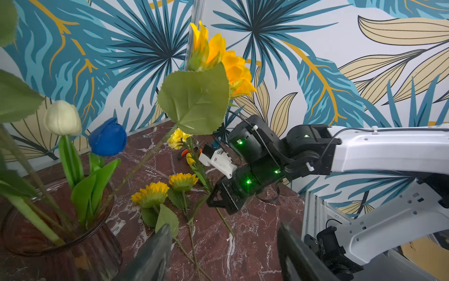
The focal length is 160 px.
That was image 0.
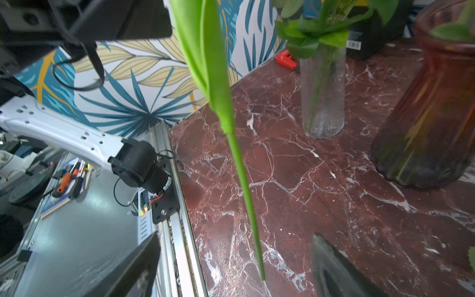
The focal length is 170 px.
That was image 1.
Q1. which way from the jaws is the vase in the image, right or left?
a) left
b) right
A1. b

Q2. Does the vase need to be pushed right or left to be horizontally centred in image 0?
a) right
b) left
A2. a

